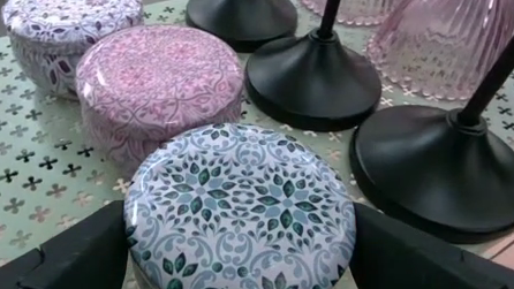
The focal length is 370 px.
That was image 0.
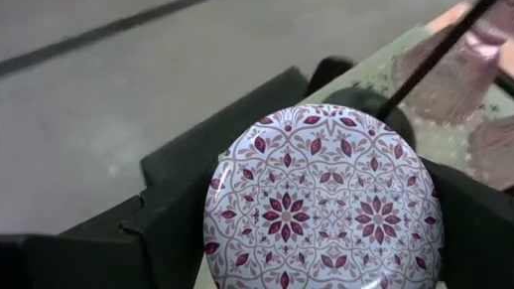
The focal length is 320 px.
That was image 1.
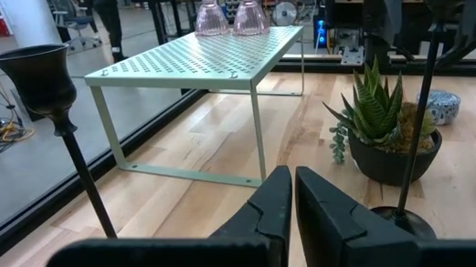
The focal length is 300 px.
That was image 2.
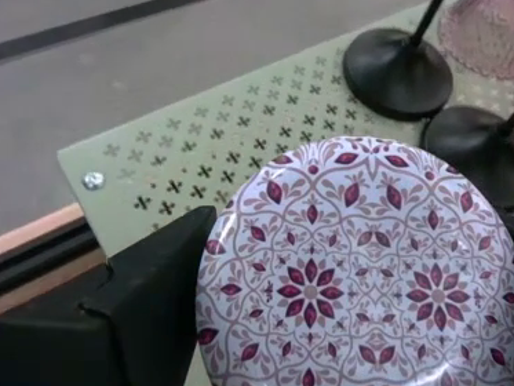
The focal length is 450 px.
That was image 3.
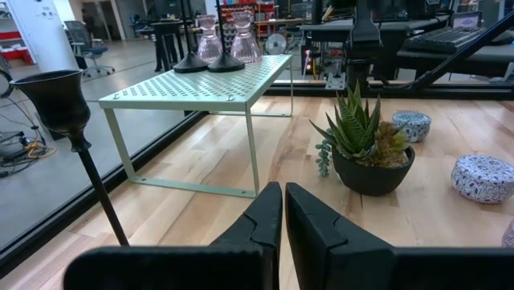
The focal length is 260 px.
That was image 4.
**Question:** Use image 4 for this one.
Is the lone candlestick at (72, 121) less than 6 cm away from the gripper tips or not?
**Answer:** no

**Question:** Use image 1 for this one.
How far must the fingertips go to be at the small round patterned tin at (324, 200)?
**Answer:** Estimated at 3.0 cm.

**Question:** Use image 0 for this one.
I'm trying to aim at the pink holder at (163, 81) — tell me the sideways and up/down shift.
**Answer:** 2.5 cm left and 3.4 cm up to line up with the pink holder at (163, 81).

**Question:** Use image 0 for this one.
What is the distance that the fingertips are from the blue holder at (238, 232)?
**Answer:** approx 1.8 cm

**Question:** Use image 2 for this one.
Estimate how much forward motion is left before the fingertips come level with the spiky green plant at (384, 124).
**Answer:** Around 21.3 cm forward.

